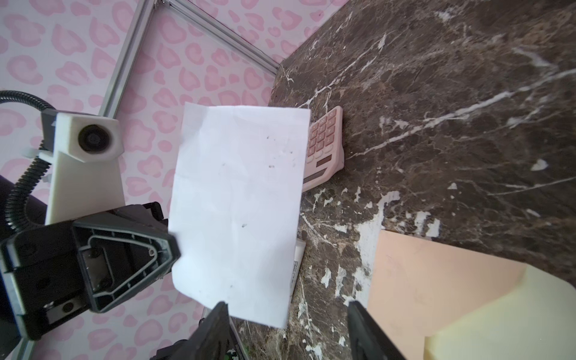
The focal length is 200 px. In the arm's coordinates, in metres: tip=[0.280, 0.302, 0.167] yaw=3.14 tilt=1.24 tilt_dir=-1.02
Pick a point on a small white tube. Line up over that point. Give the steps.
Small white tube: at (301, 253)
Where the gripper would land: (436, 290)
Error right in the picture ≈ -0.177 m
Error up in the picture ≈ 0.050 m
Picture right, in the arm's axes = (cos(yaw), sin(yaw)) = (cos(3.14), sin(3.14)) = (-1.000, 0.002)
Picture up, in the arm's axes = (-sin(yaw), cos(yaw)) = (-0.002, -1.000)
Move = error right × picture right + error up × picture up = -0.177 × (-1.000, 0.002) + 0.050 × (-0.002, -1.000) = (0.177, -0.050) m
New position = tip + move = (0.280, 0.302) + (0.177, -0.050) = (0.457, 0.252) m
Distance to move = √(0.177² + (-0.050)²) = 0.184 m
Lined up to begin with (within 0.02 m)? 0.184 ≥ 0.02, so no
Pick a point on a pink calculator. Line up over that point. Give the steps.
Pink calculator: at (325, 155)
Where the gripper would land: (436, 290)
Error right in the picture ≈ -0.096 m
Error up in the picture ≈ 0.175 m
Picture right, in the arm's axes = (cos(yaw), sin(yaw)) = (cos(3.14), sin(3.14)) = (-1.000, 0.002)
Picture up, in the arm's axes = (-sin(yaw), cos(yaw)) = (-0.002, -1.000)
Move = error right × picture right + error up × picture up = -0.096 × (-1.000, 0.002) + 0.175 × (-0.002, -1.000) = (0.096, -0.175) m
New position = tip + move = (0.280, 0.302) + (0.096, -0.175) = (0.376, 0.127) m
Distance to move = √(0.096² + (-0.175)²) = 0.200 m
Lined up to begin with (within 0.02 m)? 0.200 ≥ 0.02, so no
